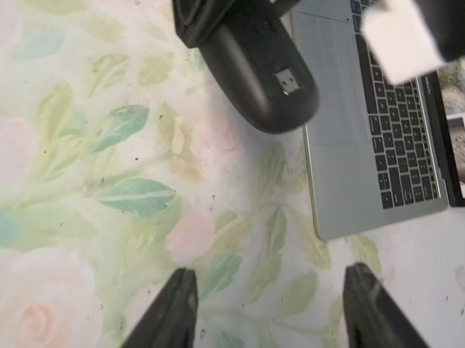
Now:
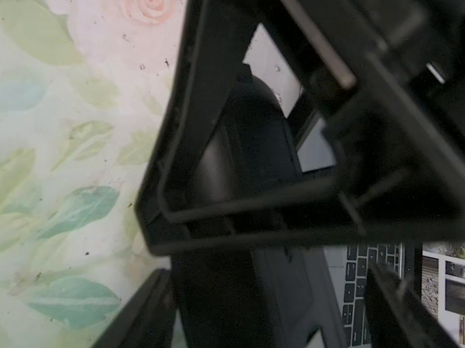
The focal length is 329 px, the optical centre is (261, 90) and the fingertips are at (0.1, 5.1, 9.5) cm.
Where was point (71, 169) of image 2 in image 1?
[103, 95]
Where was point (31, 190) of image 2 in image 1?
[76, 116]
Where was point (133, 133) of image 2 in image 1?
[146, 58]
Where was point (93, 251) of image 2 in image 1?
[140, 156]
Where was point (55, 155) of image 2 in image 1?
[87, 86]
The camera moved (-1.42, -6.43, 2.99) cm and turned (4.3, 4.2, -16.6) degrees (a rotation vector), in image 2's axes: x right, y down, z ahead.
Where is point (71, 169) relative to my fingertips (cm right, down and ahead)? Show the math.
In image 1: (103, 95)
Lens distortion: small
Without the rotation = (103, 95) rotated by (-4.3, -4.2, 16.6) degrees = (75, 69)
Parallax in y = 69 - 169 = -100 px
Pixels from centre = 69 - 90 = -21 px
Depth = (focal length * move down - pixels from centre * move ahead) / parallax = (329 * (-6.43) - (-21) * 2.99) / (-100) = (-2115.47 - (-62.79)) / (-100) = -2052.68 / (-100) = 20.5 cm
Right of the camera ~ -11.8 cm
Down from the camera ~ 4.6 cm
From the fingertips = (right, down, depth) - fingertips = (-11.8, 4.6, 20.5) - (0.1, 5.1, 9.5) = (-11.9, -0.5, 11.0) cm
Is that point where the fingertips would close? no
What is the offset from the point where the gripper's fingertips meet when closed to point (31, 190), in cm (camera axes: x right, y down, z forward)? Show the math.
In image 1: (76, 116)
Lens distortion: small
Without the rotation = (76, 116) rotated by (-4.3, -4.2, 16.6) degrees = (39, 82)
Parallax in y = 82 - 190 = -108 px
Pixels from centre = 82 - 90 = -8 px
Depth = (focal length * move down - pixels from centre * move ahead) / parallax = (329 * (-6.43) - (-8) * 2.99) / (-108) = (-2115.47 - (-23.92)) / (-108) = -2091.55 / (-108) = 19.4 cm
Right of the camera ~ -13.6 cm
Down from the camera ~ 5.5 cm
From the fingertips = (right, down, depth) - fingertips = (-13.6, 5.5, 19.4) - (0.1, 5.1, 9.5) = (-13.7, 0.4, 9.9) cm
Is that point where the fingertips would close? no
